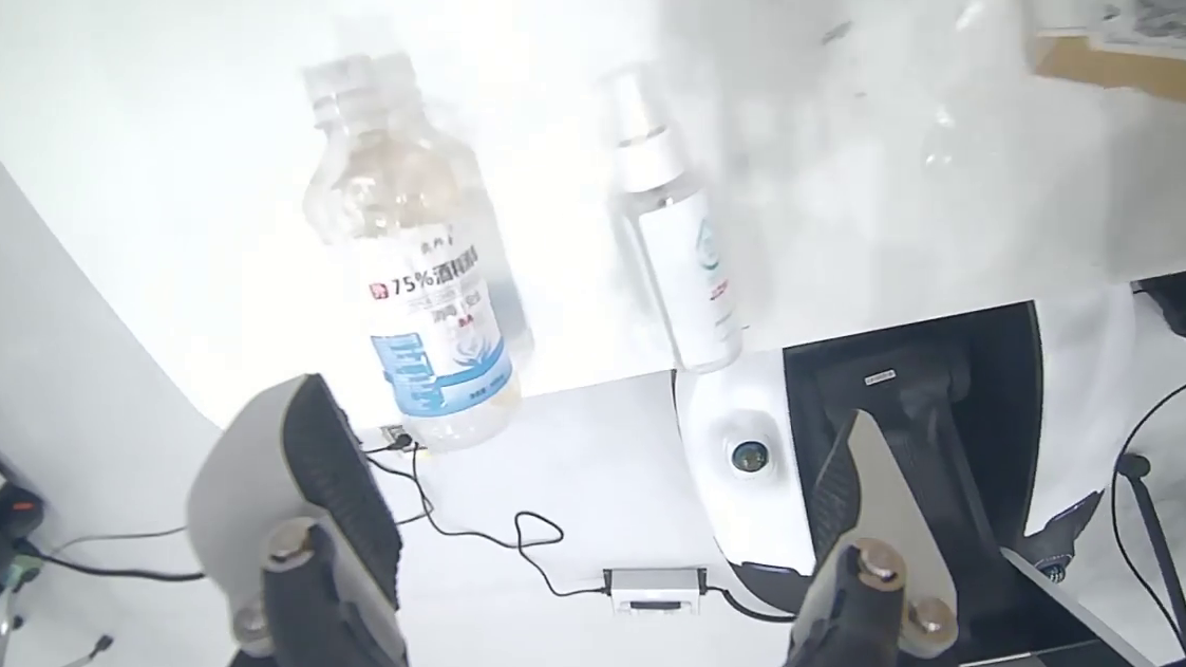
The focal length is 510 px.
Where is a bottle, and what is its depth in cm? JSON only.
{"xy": [381, 199], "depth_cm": 21.8}
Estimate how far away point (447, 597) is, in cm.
149.9
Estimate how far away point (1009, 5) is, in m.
0.192
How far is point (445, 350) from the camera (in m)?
0.236
